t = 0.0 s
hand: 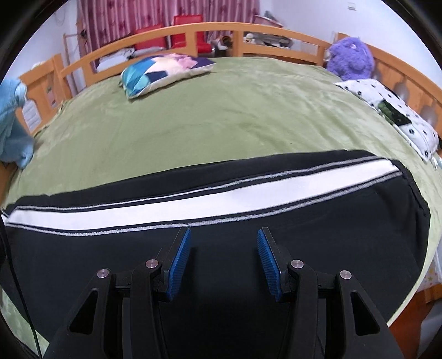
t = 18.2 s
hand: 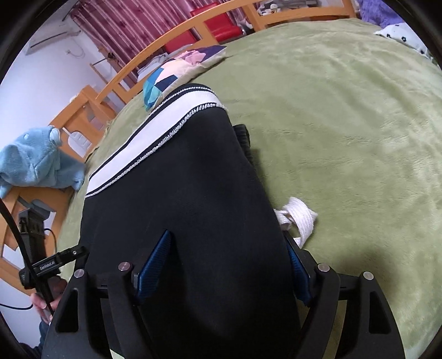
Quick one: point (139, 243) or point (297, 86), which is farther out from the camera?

Point (297, 86)

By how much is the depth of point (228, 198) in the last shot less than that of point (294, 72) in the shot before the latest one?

59.3 cm

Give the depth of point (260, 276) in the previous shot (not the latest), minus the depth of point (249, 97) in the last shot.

-13.0 cm

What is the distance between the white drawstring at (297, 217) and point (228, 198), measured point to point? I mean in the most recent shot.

4.6 cm

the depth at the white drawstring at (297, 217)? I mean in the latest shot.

10.0 cm

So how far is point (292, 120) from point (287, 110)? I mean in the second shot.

2.4 cm

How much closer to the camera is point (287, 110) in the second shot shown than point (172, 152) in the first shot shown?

7.1 cm

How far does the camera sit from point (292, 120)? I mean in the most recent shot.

18.5 cm

